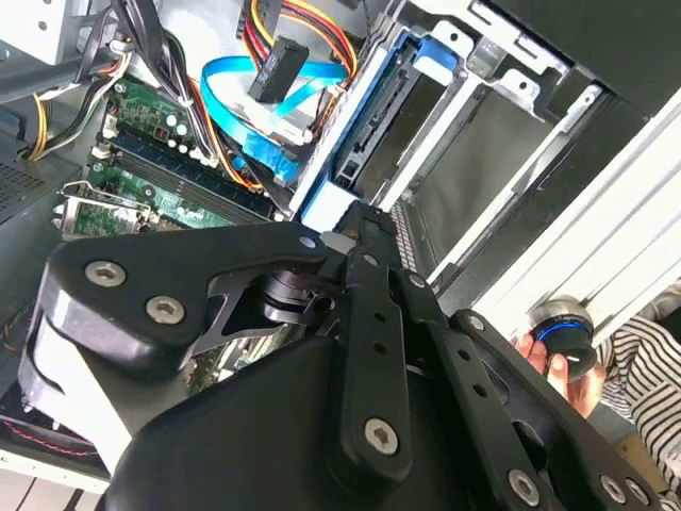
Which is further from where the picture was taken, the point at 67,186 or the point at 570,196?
the point at 67,186

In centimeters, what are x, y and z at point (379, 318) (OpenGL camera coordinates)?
(0.9, -1.4, -9.3)

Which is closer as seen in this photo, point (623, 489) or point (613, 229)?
point (623, 489)

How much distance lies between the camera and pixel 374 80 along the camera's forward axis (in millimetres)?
188

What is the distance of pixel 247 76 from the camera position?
324mm

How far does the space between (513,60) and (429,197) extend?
16.4 cm

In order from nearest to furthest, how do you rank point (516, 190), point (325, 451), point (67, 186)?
1. point (325, 451)
2. point (516, 190)
3. point (67, 186)

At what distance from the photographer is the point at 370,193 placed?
207 millimetres

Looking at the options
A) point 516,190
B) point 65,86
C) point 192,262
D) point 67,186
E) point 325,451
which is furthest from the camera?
point 67,186

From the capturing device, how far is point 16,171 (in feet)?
1.035

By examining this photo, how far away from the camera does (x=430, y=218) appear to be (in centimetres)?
31.0

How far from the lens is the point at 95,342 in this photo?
0.066 meters

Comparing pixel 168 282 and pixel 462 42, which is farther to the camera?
pixel 462 42

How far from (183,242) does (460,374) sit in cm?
6.4

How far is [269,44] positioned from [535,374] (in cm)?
14.4

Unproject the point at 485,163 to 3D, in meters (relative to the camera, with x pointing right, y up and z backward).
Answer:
(0.092, 0.056, -0.263)

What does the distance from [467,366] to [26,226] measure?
338mm

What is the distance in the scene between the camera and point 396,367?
80mm

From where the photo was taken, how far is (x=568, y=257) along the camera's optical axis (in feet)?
1.329

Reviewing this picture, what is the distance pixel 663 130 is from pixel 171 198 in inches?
16.19

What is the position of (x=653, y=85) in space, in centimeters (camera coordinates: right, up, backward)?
(11.9, 6.3, -15.7)

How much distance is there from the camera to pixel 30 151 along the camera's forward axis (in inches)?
12.81

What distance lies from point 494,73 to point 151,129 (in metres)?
0.260
